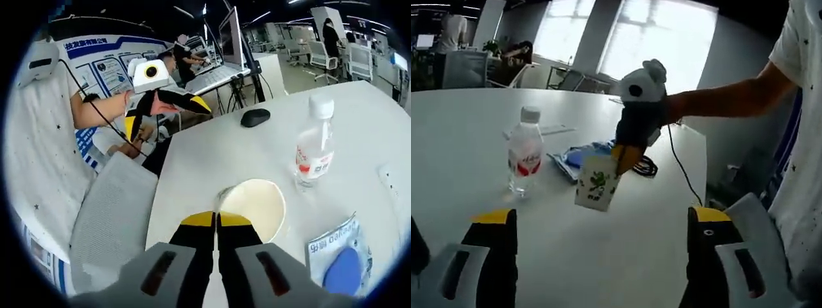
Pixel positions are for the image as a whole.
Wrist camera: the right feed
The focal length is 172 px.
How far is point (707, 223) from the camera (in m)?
0.075
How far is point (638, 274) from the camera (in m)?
0.214
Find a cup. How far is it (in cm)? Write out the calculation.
Location: (596, 182)
Endpoints: (590, 208), (606, 154)
Apparent span = sqrt((606 - 590)^2 + (208 - 154)^2) = 56 px
Actual span ≈ 8.5 cm
Distance from the camera = focal length * actual span / apparent span = 172 * 8.5 / 56 = 26.1 cm
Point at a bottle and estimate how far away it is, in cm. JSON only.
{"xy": [525, 153], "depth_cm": 25.4}
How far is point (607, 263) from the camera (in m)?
0.224
